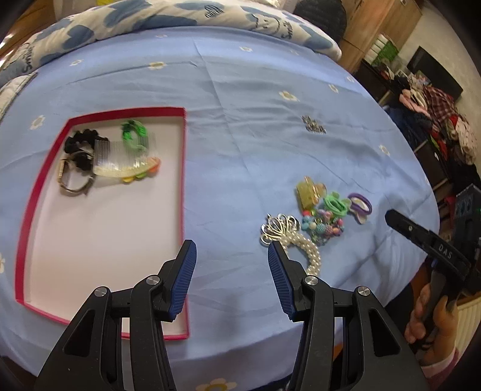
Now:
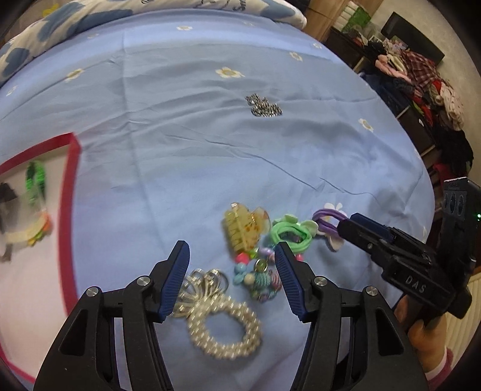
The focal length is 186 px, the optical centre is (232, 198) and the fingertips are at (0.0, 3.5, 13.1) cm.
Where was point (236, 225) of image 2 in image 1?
[307, 189]
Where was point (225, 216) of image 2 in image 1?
[297, 186]
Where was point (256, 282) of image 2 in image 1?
[317, 228]
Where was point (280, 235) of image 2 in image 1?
[330, 202]
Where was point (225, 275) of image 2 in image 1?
[298, 221]
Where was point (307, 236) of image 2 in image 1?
[344, 208]
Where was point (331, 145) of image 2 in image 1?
[357, 159]
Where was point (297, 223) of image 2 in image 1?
[339, 198]
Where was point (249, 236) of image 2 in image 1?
[315, 197]
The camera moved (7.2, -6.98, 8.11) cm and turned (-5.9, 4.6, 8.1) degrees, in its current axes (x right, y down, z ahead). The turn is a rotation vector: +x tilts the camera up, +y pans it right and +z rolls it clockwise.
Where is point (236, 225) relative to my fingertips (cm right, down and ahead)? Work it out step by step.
In image 1: (307, 189)
Lens distortion: small
With the camera's turn undone = (307, 189) rotated by (5.9, -4.6, -8.1) degrees = (288, 161)
Shift in y = 161 - 225 = -64 px
Pixels from centre = 161 - 198 = -37 px
Depth = (focal length * move down - pixels from centre * move ahead) / shift = (186 * (-6.98) - (-37) * 8.11) / (-64) = (-1298.28 - (-300.07)) / (-64) = -998.21 / (-64) = 15.6 cm
Right of the camera = (x - centre x) * depth / focal length = (236 - 232) * 15.6 / 186 = 0.3 cm
Down from the camera = (y - centre y) * depth / focal length = (225 - 198) * 15.6 / 186 = 2.3 cm
From the fingertips = (right, down, depth) - fingertips = (0.3, 2.3, 15.6) - (0.0, 3.5, 13.1) = (0.3, -1.2, 2.5) cm
Between the fingers? no
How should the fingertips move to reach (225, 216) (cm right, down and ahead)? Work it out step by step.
In image 1: (297, 186)
Lens distortion: small
With the camera's turn undone = (297, 186) rotated by (5.9, -4.6, -8.1) degrees = (278, 159)
Shift in y = 159 - 216 = -57 px
Pixels from centre = 159 - 198 = -39 px
Depth = (focal length * move down - pixels from centre * move ahead) / shift = (186 * (-6.98) - (-39) * 8.11) / (-57) = (-1298.28 - (-316.29)) / (-57) = -981.99 / (-57) = 17.2 cm
Right of the camera = (x - centre x) * depth / focal length = (225 - 232) * 17.2 / 186 = -0.6 cm
Down from the camera = (y - centre y) * depth / focal length = (216 - 198) * 17.2 / 186 = 1.7 cm
From the fingertips = (right, down, depth) - fingertips = (-0.6, 1.7, 17.2) - (0.0, 3.5, 13.1) = (-0.6, -1.8, 4.1) cm
Between the fingers? no
